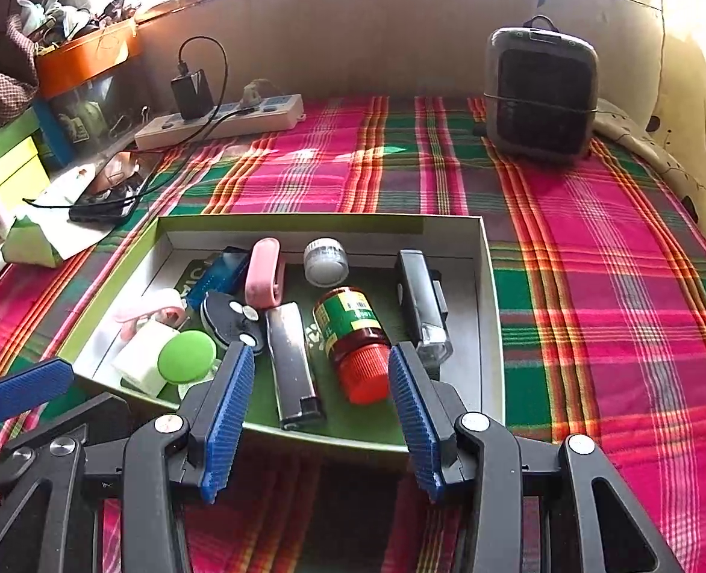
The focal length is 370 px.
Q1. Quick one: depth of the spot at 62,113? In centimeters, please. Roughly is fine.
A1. Depth: 46 centimeters.

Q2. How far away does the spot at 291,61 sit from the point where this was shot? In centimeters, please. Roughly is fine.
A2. Roughly 51 centimeters.

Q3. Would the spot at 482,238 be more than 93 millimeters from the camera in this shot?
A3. Yes.

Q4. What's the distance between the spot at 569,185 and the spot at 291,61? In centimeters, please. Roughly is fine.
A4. Around 45 centimeters, point to point.

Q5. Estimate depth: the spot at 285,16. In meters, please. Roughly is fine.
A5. It's roughly 0.45 meters from the lens.

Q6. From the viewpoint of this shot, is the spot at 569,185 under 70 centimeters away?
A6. Yes.

